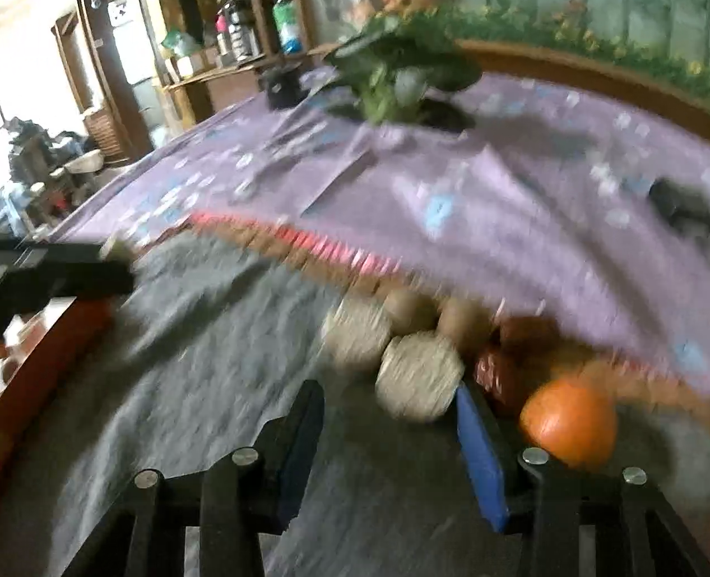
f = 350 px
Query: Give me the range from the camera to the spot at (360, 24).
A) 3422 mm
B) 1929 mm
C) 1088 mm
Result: C
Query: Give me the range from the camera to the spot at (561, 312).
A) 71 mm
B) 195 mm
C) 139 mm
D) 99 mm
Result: C
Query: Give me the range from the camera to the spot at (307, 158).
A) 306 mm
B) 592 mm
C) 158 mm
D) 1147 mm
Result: A
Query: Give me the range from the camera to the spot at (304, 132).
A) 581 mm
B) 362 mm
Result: B
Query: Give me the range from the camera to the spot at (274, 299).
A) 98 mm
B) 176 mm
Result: B
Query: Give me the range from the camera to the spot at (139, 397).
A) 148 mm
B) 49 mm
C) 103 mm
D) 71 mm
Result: A
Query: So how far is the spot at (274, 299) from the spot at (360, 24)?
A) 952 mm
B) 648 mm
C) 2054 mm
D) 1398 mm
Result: D
